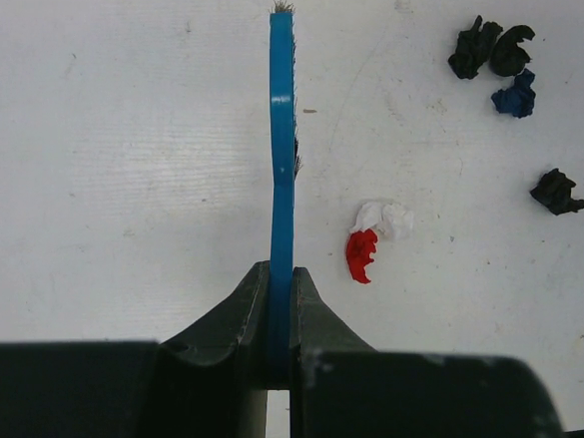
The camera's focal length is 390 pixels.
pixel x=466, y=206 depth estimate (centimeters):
38.3
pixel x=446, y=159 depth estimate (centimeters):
37.7
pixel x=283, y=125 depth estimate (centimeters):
13.8
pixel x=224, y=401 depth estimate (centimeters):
6.2
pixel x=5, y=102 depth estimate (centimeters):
32.3
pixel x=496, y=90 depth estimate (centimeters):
37.8
